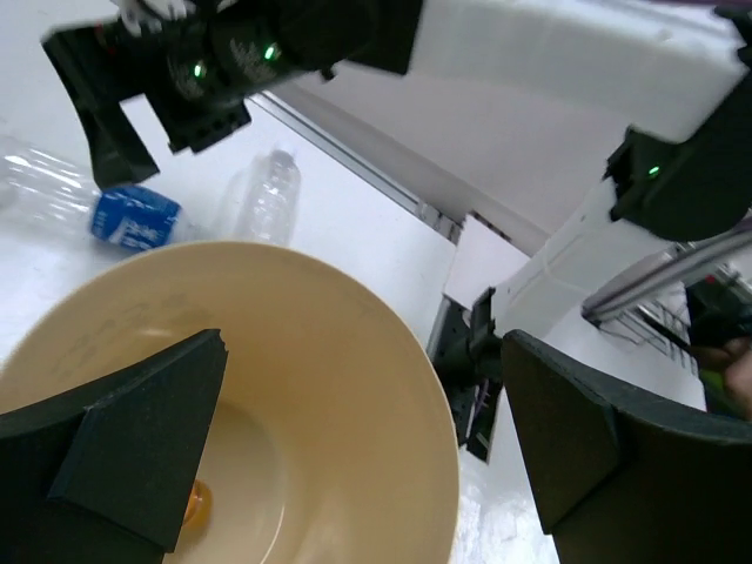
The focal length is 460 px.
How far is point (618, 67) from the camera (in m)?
0.261
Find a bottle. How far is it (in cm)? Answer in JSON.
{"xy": [267, 210], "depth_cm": 58.8}
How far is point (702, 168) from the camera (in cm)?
28.4
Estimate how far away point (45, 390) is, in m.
0.235
